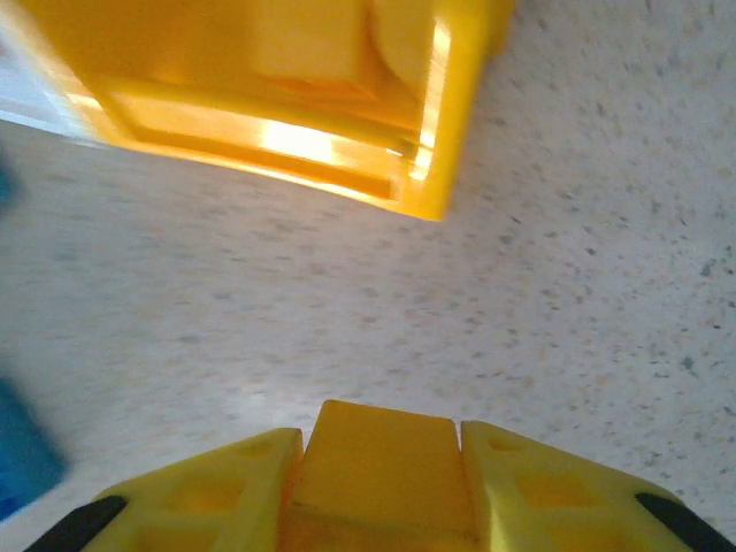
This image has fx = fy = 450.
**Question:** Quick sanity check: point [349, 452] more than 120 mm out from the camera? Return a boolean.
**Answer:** false

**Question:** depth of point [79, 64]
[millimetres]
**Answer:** 127 mm

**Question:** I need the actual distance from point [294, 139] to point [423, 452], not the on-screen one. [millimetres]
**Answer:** 88 mm

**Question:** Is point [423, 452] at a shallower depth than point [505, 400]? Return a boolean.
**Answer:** true

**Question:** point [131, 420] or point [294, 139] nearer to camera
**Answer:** point [294, 139]

